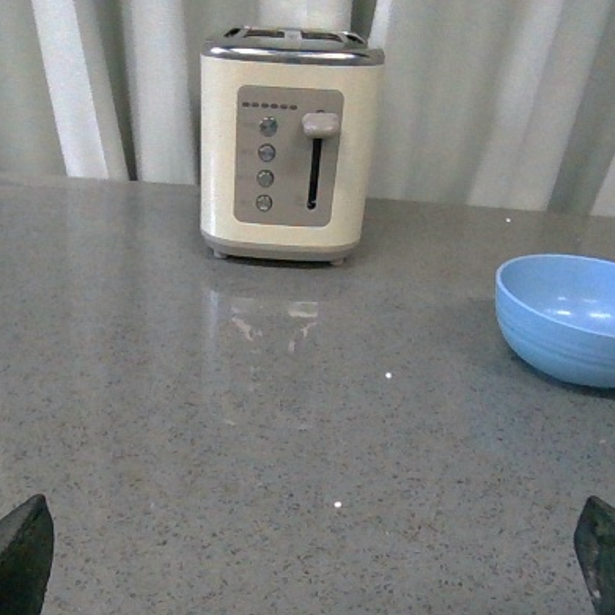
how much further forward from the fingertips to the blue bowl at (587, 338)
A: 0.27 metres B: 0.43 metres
A
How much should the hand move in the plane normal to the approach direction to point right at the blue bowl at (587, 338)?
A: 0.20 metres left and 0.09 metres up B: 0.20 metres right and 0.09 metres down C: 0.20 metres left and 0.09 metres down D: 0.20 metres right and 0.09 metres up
B
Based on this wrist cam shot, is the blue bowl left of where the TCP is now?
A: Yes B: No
B
